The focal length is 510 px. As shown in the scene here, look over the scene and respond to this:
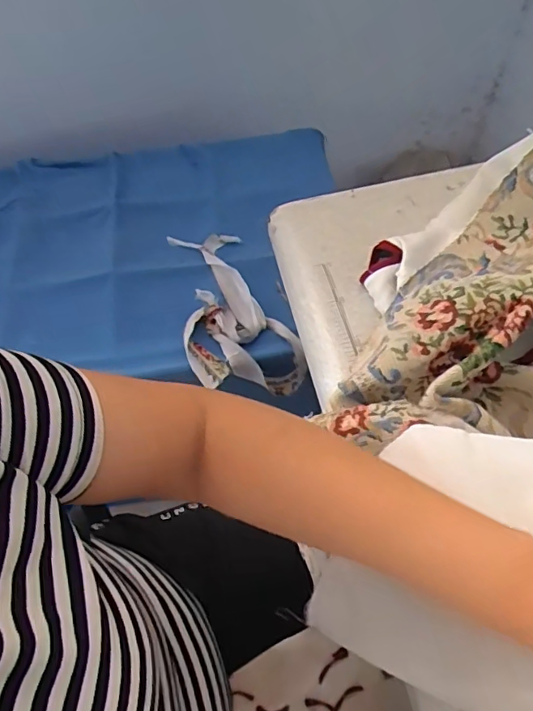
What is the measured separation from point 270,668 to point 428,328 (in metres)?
0.856

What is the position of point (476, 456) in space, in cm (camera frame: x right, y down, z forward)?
(14.0, 6.7, 33.8)

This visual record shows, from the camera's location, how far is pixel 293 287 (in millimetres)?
547

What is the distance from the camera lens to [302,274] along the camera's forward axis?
547mm

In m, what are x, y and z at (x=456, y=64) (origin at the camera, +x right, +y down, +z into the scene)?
(0.441, -0.676, 1.175)

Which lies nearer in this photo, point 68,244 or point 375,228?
point 375,228

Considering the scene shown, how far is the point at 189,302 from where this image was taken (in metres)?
0.743

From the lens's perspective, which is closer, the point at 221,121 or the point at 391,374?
the point at 391,374

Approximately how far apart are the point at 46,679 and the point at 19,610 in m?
0.029

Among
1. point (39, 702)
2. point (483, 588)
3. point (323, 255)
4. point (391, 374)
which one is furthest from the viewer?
point (323, 255)

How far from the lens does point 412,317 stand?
425 mm

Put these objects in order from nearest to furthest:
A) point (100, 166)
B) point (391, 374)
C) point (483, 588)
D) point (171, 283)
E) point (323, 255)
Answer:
point (483, 588)
point (391, 374)
point (323, 255)
point (171, 283)
point (100, 166)

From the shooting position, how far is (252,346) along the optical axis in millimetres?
719

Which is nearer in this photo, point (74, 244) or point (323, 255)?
point (323, 255)

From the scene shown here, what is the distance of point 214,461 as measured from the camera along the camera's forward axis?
1.007ft

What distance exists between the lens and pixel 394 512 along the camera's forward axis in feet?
0.894

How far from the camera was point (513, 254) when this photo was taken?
1.421ft

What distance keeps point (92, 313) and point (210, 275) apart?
0.188m

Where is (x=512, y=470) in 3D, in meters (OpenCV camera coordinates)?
(0.157, 0.073, 0.323)

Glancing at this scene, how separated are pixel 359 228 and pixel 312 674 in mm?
852

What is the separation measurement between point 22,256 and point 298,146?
531 mm

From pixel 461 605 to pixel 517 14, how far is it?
1331 mm

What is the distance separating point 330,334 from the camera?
503mm
